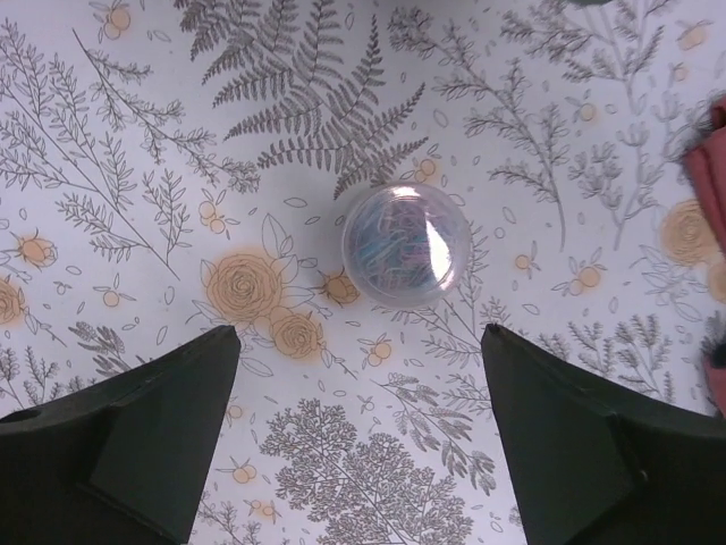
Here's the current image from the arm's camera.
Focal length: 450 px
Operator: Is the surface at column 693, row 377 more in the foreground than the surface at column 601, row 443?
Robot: no
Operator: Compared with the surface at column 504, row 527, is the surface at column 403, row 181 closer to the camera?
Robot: yes
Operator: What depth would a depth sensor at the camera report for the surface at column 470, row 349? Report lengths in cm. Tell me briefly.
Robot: Depth: 27.0 centimetres.
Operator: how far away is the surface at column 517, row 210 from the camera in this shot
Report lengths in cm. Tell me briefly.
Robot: It's 25.5 centimetres away.
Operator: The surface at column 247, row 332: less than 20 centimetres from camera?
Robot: no
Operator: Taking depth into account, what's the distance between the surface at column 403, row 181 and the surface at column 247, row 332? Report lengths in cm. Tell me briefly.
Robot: roughly 12.5 centimetres
